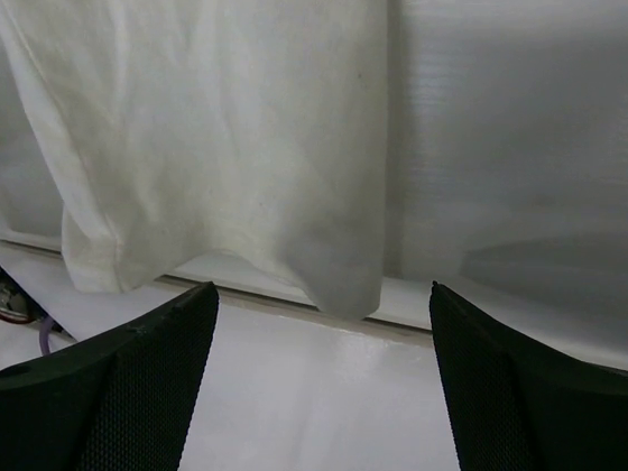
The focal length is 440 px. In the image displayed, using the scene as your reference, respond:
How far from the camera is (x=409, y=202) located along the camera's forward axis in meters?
0.15

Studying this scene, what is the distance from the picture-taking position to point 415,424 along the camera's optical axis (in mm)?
235

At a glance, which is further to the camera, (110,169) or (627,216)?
(110,169)

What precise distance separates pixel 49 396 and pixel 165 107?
0.12 meters

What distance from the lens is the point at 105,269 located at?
0.554 feet

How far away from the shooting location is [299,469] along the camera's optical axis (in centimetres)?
37.4

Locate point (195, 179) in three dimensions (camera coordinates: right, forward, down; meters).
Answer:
(-0.048, 0.184, -0.023)

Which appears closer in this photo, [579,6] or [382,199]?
[579,6]

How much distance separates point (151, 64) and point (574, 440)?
0.522 ft

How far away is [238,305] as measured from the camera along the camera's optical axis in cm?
23.2

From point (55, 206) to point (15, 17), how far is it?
13.9 centimetres

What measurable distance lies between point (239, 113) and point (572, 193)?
0.11 meters

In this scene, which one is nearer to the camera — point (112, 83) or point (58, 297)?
point (112, 83)

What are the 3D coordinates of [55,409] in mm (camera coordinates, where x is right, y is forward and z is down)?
(-39, 69, 27)

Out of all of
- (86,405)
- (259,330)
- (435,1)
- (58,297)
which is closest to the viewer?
(86,405)

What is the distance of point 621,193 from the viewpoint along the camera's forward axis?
113mm

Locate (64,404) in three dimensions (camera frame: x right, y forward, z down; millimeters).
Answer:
(-39, 71, 27)

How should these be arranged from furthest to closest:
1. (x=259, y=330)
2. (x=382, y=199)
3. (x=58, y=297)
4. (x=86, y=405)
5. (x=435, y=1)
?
(x=58, y=297) → (x=259, y=330) → (x=382, y=199) → (x=435, y=1) → (x=86, y=405)

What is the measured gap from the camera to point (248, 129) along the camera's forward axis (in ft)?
0.51

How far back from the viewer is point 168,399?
0.11 m

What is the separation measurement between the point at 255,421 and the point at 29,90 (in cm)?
27.4

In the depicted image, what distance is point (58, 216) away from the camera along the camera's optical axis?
26.1cm

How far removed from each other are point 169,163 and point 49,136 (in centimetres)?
4.1
